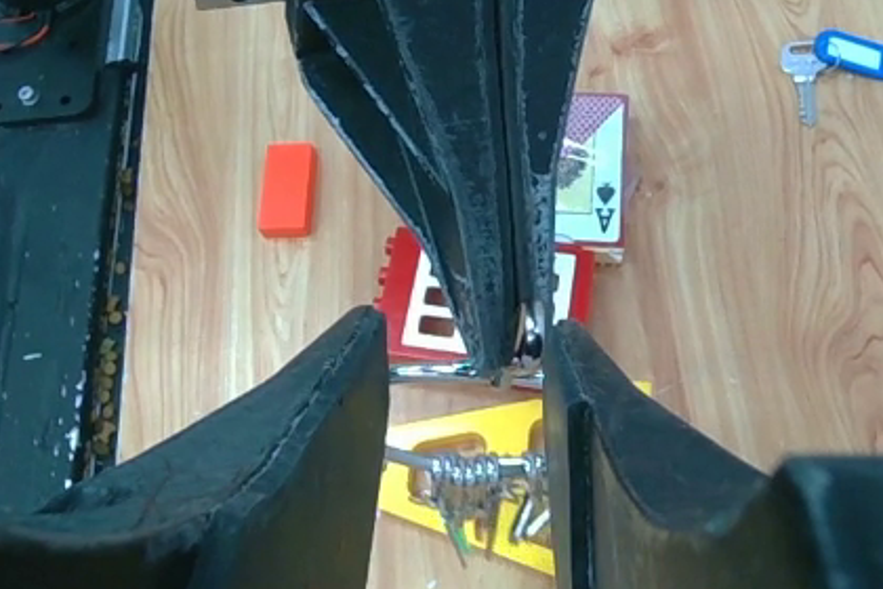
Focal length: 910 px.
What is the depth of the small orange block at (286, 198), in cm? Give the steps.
True size: about 5.2 cm
Opposite edges: (284, 236), (291, 143)
Size in the image = sqrt((291 - 284)^2 + (236 - 143)^2) = 93 px
Distance = focal length * true size / size in the image = 910 * 5.2 / 93 = 50.9 cm
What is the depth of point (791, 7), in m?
0.520
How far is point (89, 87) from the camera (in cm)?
51.3
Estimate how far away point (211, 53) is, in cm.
52.8
